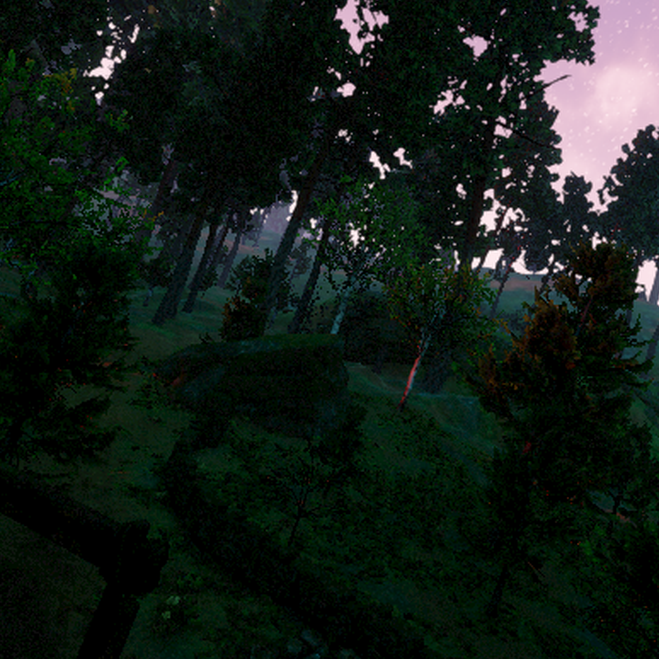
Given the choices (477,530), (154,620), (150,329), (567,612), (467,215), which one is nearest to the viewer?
(154,620)

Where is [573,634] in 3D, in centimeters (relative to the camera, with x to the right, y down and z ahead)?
(764, 931, 1740)

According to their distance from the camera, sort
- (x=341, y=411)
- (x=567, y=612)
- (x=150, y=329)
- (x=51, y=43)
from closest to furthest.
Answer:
(x=567, y=612)
(x=341, y=411)
(x=150, y=329)
(x=51, y=43)

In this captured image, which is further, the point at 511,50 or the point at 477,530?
the point at 511,50

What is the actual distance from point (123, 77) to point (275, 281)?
21.8 m

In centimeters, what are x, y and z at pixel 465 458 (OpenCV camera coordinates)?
(795, 721, 3159)

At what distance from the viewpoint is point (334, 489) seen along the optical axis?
23060 millimetres

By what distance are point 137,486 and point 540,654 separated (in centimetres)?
1207

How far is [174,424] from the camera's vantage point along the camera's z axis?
26.1 meters

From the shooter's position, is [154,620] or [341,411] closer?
[154,620]

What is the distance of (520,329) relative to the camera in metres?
76.1

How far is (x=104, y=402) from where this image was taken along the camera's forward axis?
37.4ft

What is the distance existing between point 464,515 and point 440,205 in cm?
3671

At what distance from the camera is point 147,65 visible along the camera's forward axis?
4592 cm

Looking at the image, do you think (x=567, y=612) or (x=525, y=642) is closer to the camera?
(x=525, y=642)

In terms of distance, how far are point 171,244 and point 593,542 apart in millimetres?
56831

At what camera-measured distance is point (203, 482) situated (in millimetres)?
16566

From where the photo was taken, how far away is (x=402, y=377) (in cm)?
5847

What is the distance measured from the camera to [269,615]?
1279 cm

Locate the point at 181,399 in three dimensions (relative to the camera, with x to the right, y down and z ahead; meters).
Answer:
(-6.86, 3.10, 28.28)

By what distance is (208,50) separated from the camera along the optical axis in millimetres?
43743

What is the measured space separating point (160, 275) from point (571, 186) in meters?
51.4

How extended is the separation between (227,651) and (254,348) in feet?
57.7
